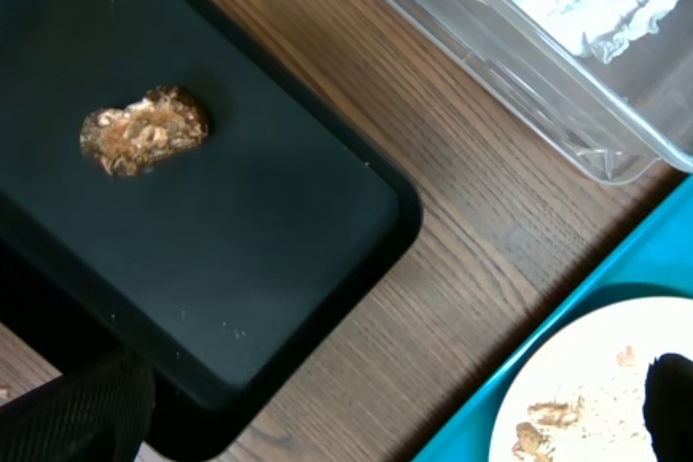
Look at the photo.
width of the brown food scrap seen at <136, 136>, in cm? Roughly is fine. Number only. 3
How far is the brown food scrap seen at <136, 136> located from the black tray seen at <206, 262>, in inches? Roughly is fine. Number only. 3
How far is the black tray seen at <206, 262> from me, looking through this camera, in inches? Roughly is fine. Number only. 12
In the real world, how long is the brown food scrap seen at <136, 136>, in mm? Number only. 66
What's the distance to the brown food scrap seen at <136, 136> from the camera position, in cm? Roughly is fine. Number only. 27
